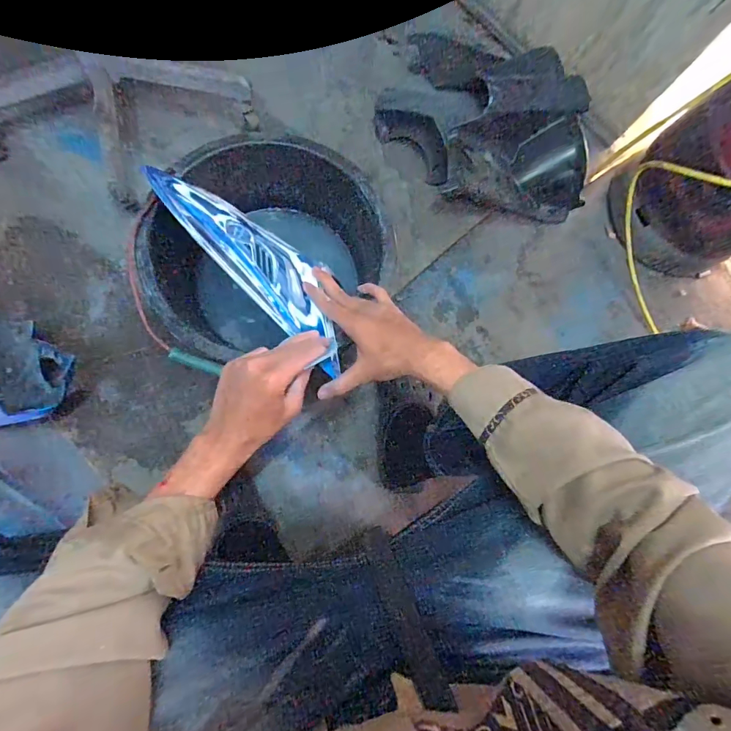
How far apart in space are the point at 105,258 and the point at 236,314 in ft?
1.119

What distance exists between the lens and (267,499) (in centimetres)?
72.8

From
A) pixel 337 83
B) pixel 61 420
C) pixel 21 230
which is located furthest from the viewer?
pixel 337 83

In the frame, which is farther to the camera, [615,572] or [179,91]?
[179,91]

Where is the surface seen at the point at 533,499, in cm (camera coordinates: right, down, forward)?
(15.3, 12.3, 38.2)

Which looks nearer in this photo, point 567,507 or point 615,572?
point 615,572

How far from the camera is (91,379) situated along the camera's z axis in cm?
72.0

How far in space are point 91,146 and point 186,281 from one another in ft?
1.397

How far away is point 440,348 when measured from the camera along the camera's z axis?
448 mm

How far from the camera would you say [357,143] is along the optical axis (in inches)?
34.57

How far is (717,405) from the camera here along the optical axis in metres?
0.392

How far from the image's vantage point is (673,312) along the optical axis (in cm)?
90.7

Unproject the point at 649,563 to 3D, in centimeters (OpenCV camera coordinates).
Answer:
(20.8, 14.5, 30.8)

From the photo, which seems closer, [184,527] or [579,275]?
[184,527]

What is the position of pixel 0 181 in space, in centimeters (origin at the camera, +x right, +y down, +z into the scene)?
(-68.3, -34.4, 78.4)

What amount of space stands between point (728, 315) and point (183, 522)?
1166 millimetres

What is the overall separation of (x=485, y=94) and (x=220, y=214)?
2.009 ft

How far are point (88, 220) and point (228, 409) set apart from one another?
61.6 centimetres

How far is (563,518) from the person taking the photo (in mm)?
369

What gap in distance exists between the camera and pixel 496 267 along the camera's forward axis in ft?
2.935

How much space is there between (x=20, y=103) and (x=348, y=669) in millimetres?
1039

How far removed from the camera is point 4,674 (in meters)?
0.265

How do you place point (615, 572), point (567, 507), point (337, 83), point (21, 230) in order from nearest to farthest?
point (615, 572) → point (567, 507) → point (21, 230) → point (337, 83)
